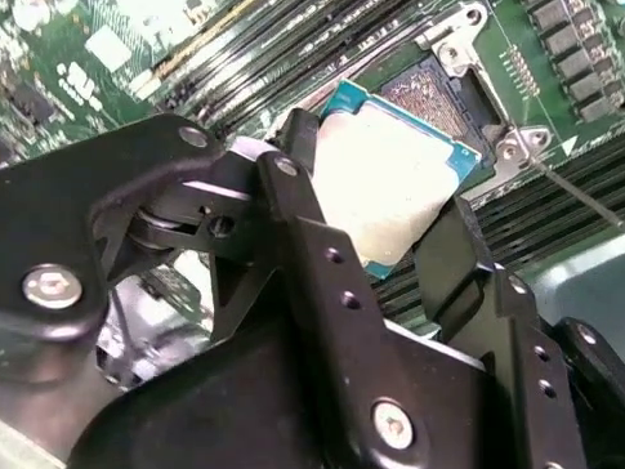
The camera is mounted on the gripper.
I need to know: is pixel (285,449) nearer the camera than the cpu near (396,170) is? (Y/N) Y
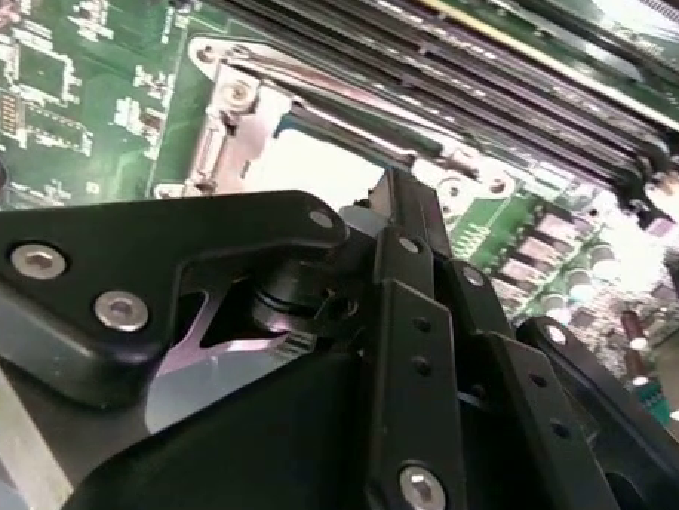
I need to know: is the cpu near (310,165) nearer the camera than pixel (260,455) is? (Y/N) N
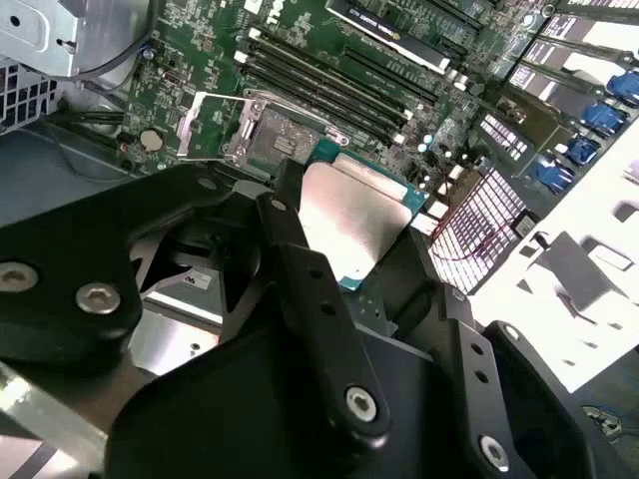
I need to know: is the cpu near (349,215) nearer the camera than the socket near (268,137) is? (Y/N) Y
